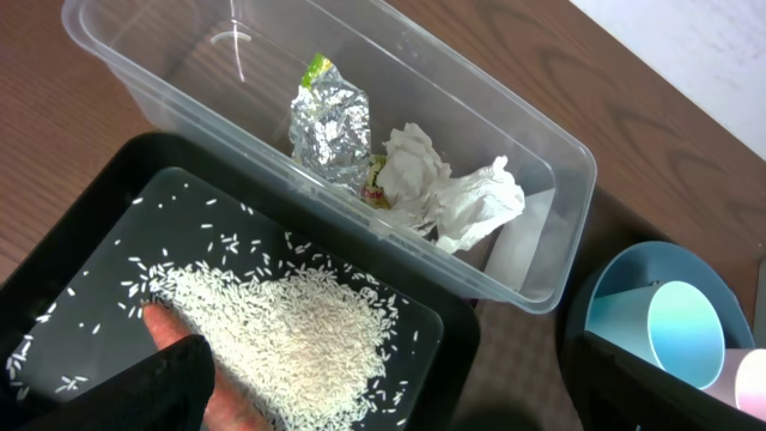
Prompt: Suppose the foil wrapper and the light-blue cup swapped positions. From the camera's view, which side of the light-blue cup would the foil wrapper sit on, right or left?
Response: Right

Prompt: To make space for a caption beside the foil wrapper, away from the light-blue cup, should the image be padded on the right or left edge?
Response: Left

